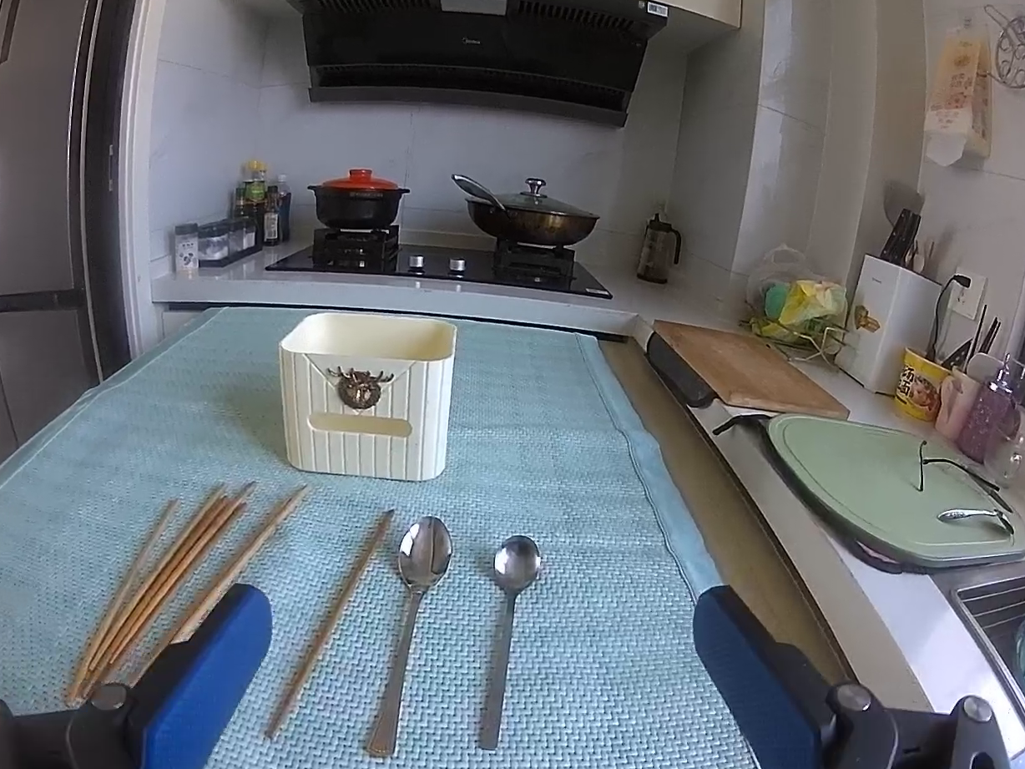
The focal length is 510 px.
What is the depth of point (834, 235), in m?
0.838
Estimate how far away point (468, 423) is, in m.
0.615
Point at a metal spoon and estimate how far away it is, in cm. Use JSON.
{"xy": [426, 548], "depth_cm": 38.5}
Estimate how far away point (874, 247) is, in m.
0.770
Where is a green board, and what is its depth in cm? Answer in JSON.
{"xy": [861, 473], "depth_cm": 43.5}
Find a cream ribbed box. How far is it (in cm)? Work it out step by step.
Location: (365, 382)
Opposite edges: (281, 388), (449, 401)
Size in pixels = √((449 − 281)² + (401 − 388)²) = 169 px
True size ≈ 15.6 cm
Depth = focal length × true size ÷ size in pixels = 510 × 15.6 ÷ 169 = 47.1 cm
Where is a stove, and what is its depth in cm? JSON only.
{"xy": [337, 250], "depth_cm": 112.6}
